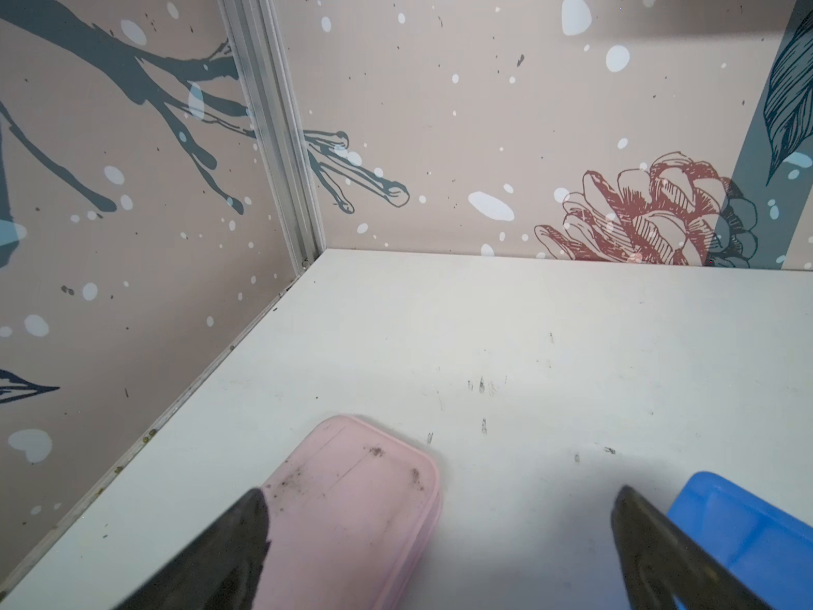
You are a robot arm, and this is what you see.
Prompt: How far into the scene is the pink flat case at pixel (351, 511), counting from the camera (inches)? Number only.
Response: 6.9

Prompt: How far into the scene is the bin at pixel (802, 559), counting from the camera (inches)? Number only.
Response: 5.4

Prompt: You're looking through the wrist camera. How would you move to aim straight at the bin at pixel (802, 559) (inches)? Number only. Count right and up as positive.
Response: [5.7, -2.3]

